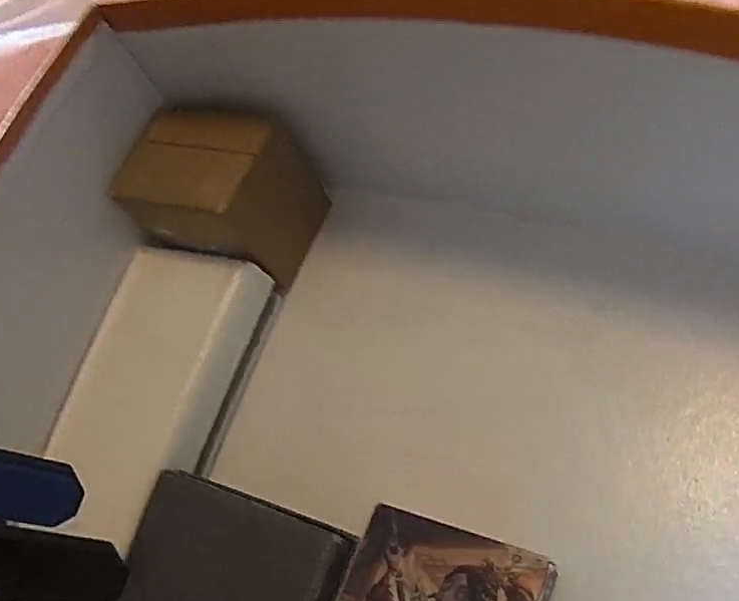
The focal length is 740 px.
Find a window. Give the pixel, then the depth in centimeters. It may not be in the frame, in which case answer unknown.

unknown

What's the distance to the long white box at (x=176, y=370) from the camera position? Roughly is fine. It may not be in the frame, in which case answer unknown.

Depth: 27cm.

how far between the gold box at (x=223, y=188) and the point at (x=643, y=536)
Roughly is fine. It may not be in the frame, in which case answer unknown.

Roughly 18cm.

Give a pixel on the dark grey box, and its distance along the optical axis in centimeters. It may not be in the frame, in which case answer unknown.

(x=226, y=572), 22cm

